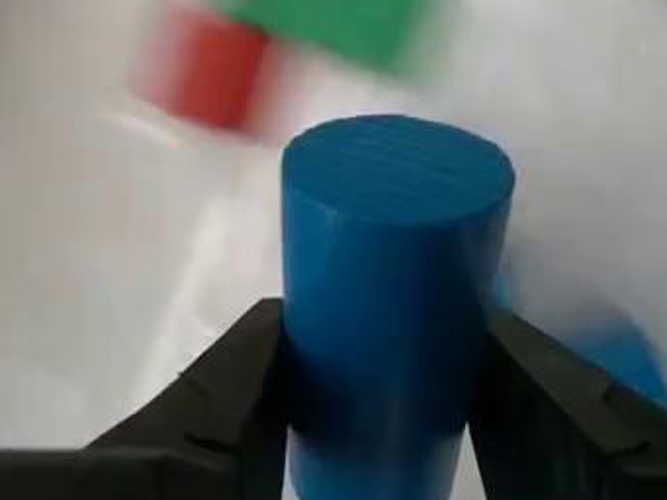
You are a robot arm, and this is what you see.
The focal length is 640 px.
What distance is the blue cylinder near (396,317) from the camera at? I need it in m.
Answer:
0.074 m
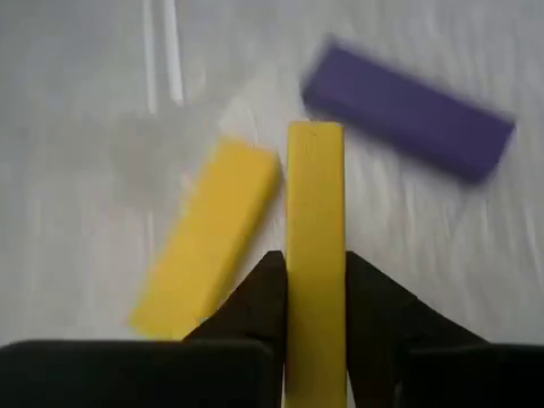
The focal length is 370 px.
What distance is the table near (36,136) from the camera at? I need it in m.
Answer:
0.155 m
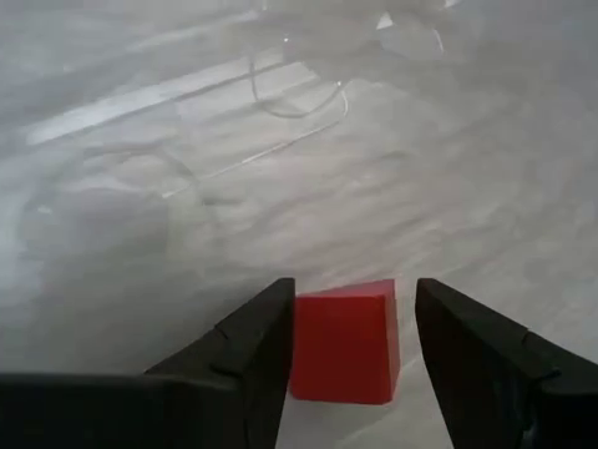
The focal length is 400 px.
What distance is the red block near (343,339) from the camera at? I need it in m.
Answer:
0.104 m
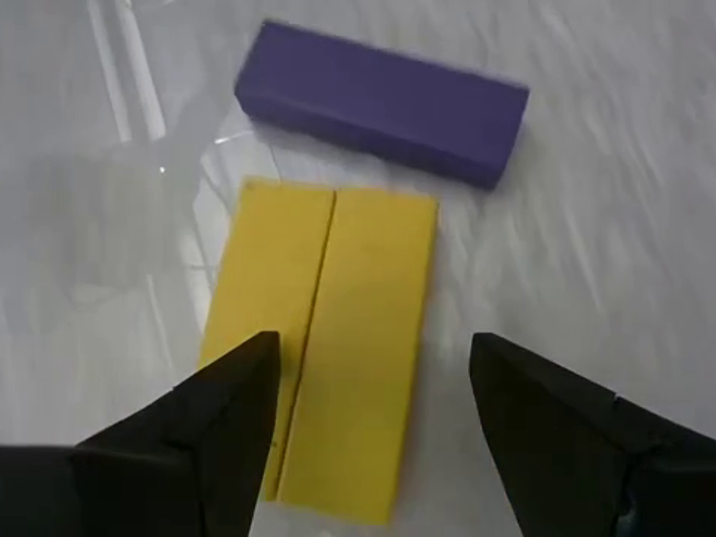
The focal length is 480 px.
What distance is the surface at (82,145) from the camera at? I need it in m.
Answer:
0.143 m
